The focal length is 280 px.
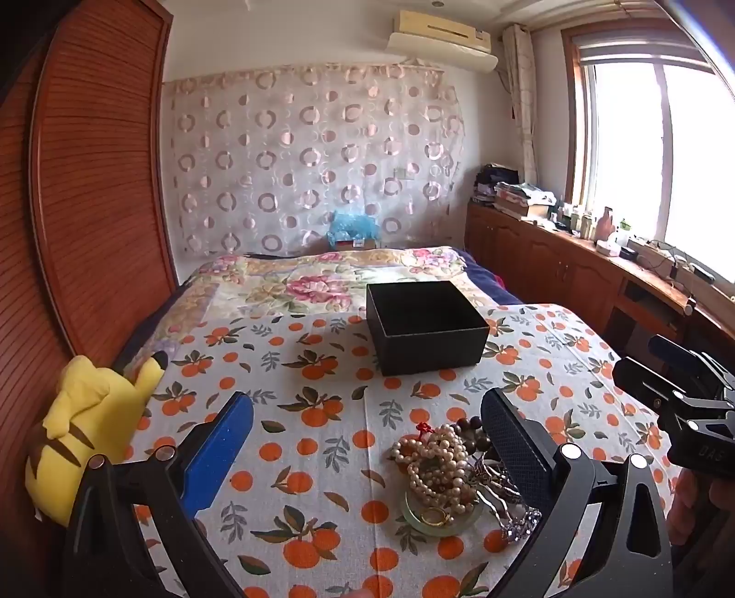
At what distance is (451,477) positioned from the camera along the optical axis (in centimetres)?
19.1

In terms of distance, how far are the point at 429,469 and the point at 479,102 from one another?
102.03 inches

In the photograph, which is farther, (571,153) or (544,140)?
(544,140)

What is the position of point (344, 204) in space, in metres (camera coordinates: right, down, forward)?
(-0.173, -0.829, 2.059)

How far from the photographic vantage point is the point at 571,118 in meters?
1.230

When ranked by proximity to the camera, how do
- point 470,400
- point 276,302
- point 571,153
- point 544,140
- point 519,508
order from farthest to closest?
1. point 544,140
2. point 571,153
3. point 276,302
4. point 470,400
5. point 519,508

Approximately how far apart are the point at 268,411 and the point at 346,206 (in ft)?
6.631

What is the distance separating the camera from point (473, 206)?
2114 mm

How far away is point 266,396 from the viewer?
0.284 m

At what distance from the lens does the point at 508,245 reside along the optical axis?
5.811 feet

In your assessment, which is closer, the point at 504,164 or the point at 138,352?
the point at 138,352

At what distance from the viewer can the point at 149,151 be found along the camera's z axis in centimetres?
77.6

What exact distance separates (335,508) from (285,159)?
2104 millimetres

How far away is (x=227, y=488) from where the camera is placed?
7.32 inches

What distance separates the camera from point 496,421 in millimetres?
89

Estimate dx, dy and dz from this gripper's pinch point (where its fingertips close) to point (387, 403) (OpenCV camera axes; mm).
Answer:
(22, 59, 154)

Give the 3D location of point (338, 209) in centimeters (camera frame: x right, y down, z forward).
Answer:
(-21.6, -79.3, 206.4)

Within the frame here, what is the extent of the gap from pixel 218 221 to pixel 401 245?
1.468m

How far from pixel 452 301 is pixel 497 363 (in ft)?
0.363

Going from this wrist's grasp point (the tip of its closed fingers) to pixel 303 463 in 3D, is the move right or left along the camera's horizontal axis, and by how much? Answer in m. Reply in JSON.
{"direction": "left", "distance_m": 0.055}

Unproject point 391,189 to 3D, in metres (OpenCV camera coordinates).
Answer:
(0.191, -0.956, 2.037)

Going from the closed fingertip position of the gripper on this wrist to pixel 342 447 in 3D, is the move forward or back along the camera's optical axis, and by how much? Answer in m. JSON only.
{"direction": "forward", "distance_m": 0.106}

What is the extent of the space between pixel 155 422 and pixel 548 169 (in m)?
2.468

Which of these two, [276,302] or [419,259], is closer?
[276,302]

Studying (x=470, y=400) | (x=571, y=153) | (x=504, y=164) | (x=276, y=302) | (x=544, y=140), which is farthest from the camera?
(x=504, y=164)

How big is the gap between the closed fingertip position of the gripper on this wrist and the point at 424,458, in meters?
0.126

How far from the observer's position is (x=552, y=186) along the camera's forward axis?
1.636 m
